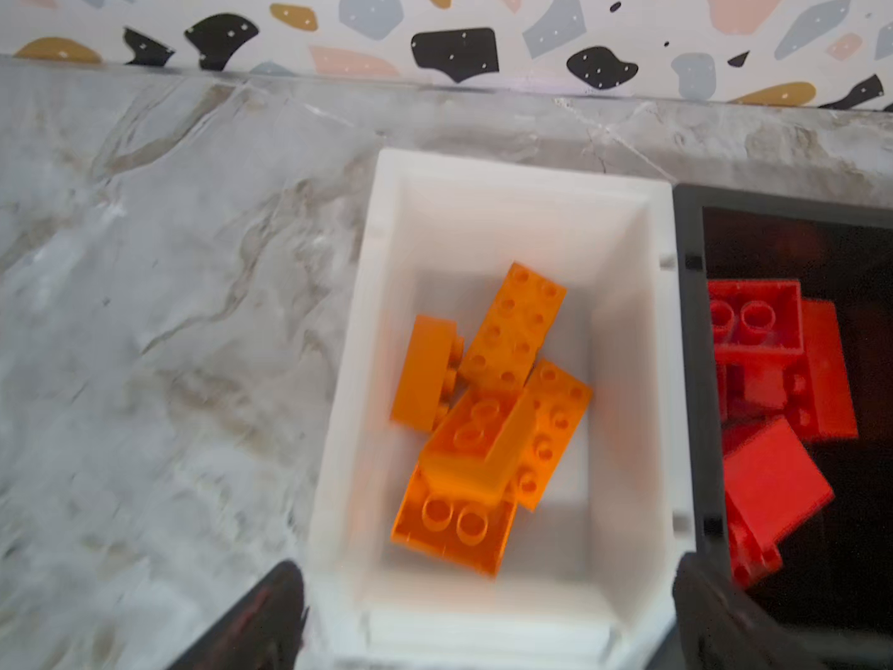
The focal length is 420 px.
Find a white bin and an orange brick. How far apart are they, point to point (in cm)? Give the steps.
White bin: pixel (576, 611), depth ≈ 16.2 cm
Orange brick: pixel (496, 364), depth ≈ 20.5 cm
Gap in the image plane ≈ 9.1 cm
Depth gap = 20.5 − 16.2 = 4.3 cm
Straight-line distance = √(gap in the image plane² + depth gap²) = √(9.1² + 4.3²) = 10.1 cm
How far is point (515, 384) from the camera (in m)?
0.200
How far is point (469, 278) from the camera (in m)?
0.237
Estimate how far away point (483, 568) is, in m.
0.177
